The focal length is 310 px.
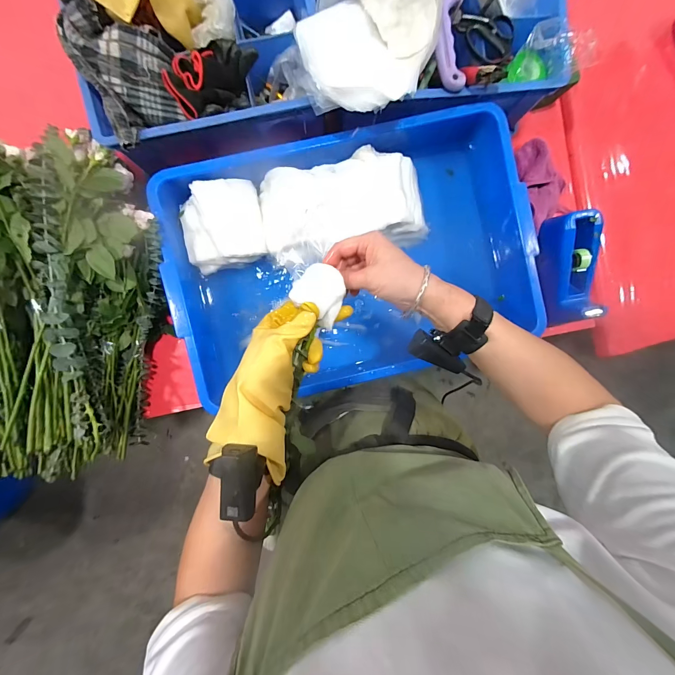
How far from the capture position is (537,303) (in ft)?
1.695

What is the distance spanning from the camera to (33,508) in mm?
1347

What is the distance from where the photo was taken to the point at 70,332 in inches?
18.43

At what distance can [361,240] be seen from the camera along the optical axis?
35.0 centimetres

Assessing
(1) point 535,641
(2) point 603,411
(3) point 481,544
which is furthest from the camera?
(2) point 603,411

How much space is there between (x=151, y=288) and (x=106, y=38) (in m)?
0.341

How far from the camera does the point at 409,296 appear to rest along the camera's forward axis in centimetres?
33.7

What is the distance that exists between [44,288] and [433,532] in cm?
60.2

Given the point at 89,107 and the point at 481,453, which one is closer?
the point at 89,107

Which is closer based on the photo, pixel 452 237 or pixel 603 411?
pixel 603 411

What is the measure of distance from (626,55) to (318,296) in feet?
3.204

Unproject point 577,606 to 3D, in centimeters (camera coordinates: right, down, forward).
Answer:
(13.8, 15.4, 17.9)

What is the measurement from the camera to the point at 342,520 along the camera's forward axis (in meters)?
0.274

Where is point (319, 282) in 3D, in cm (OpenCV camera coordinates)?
(-2.0, -6.2, 35.0)

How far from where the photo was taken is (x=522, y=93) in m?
0.507

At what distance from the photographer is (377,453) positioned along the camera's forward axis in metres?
0.341

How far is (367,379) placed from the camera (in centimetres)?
51.1

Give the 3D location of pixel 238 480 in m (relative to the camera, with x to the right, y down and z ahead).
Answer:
(-0.092, 0.134, 0.292)

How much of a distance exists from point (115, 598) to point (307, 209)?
6.368 feet

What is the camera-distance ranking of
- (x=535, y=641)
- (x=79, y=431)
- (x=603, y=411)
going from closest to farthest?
(x=535, y=641)
(x=603, y=411)
(x=79, y=431)

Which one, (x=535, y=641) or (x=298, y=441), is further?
(x=298, y=441)

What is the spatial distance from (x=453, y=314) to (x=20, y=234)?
586 mm

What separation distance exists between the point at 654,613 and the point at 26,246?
71.9 cm
